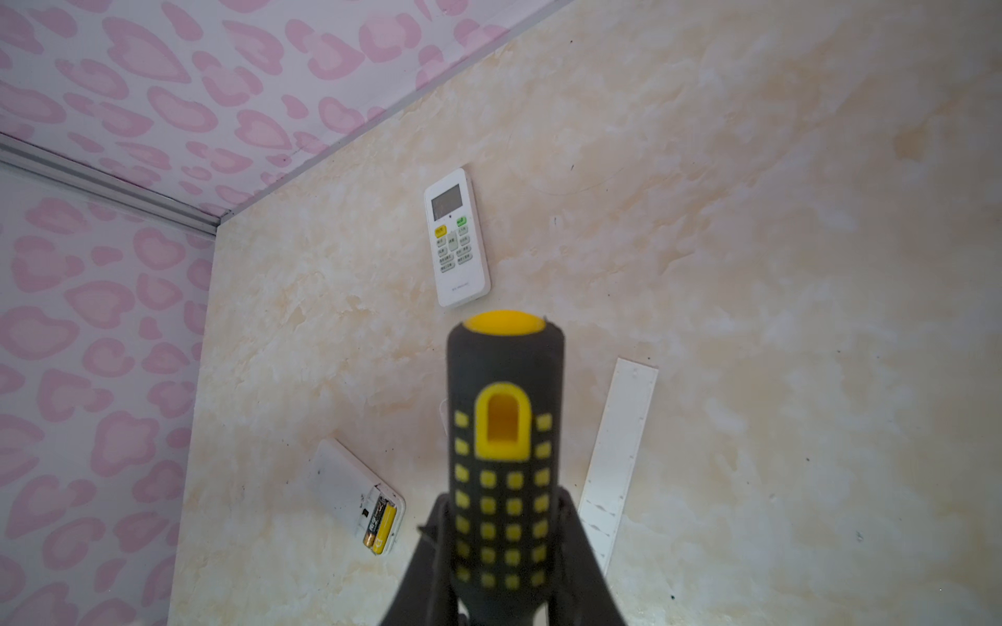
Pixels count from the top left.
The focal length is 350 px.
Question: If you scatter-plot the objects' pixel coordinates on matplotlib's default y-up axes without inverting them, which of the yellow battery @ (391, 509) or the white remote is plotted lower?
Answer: the white remote

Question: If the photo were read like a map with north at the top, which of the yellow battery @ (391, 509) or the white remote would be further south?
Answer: the yellow battery

